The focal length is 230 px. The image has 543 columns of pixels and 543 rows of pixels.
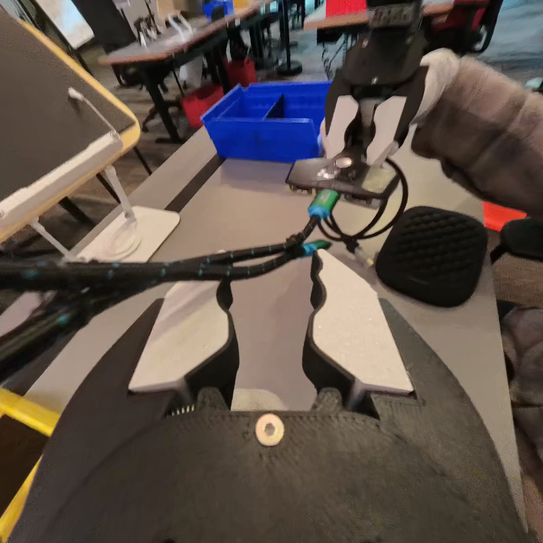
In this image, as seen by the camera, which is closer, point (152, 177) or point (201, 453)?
point (201, 453)

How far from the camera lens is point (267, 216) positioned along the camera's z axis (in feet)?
1.521

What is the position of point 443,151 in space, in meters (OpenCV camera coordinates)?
(0.231, -0.161, 0.306)

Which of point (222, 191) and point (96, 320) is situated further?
point (222, 191)

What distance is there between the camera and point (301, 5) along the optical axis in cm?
450.3

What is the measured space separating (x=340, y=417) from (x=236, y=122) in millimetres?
600

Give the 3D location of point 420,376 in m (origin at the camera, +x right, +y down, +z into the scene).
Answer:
(0.041, 0.029, 0.063)

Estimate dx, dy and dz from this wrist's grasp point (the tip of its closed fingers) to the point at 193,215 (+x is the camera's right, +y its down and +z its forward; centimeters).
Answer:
(-17.3, -11.2, 35.8)

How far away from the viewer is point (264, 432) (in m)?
0.051

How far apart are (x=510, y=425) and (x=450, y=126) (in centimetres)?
33.9

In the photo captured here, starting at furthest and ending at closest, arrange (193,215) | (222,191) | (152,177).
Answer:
(152,177), (222,191), (193,215)

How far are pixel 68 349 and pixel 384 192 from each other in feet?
1.570

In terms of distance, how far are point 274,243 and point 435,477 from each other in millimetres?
389

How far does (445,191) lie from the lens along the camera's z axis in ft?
1.416

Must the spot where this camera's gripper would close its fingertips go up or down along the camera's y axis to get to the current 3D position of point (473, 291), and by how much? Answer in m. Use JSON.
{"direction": "down", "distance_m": 0.037}

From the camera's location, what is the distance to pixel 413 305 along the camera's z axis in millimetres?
315

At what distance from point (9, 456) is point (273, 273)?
0.362 m

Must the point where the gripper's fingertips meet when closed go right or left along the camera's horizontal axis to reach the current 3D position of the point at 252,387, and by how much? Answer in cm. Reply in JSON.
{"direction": "left", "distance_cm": 2.4}

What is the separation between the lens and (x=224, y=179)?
0.565 metres

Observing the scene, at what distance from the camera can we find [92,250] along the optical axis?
0.472 metres

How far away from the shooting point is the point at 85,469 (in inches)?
1.83

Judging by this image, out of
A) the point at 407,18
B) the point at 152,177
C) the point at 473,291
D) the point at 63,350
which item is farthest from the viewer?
the point at 152,177

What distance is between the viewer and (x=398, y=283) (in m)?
0.322

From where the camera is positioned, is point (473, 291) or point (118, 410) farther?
point (473, 291)

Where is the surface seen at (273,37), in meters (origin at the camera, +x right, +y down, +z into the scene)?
(0.032, -4.139, 4.024)

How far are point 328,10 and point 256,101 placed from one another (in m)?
1.249

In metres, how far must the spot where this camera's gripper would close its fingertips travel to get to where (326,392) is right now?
0.095
